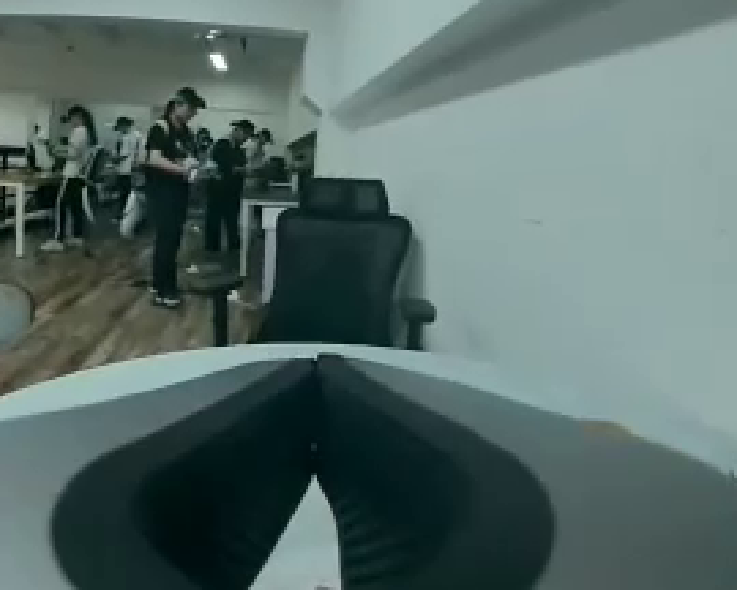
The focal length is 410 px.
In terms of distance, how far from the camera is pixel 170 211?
2.30 m

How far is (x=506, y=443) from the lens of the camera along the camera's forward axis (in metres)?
0.08

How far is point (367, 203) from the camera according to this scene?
136.0 cm

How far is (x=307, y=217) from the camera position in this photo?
1.35 m

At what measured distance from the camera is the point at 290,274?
134.6 cm

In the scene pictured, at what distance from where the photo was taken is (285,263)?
1349 millimetres

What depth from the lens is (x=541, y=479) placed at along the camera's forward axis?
6.9 centimetres
